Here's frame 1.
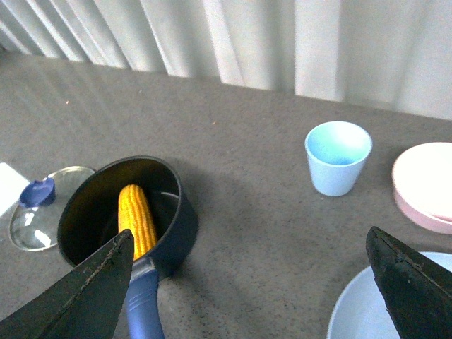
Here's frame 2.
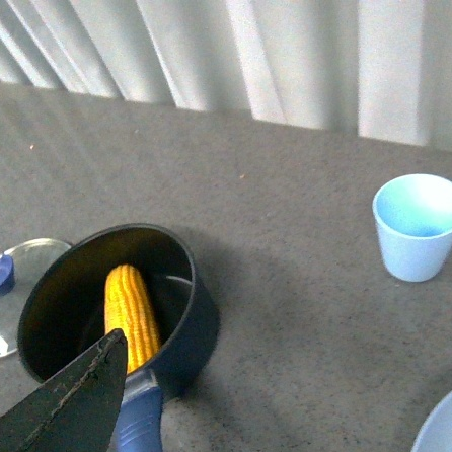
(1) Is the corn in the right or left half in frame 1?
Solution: left
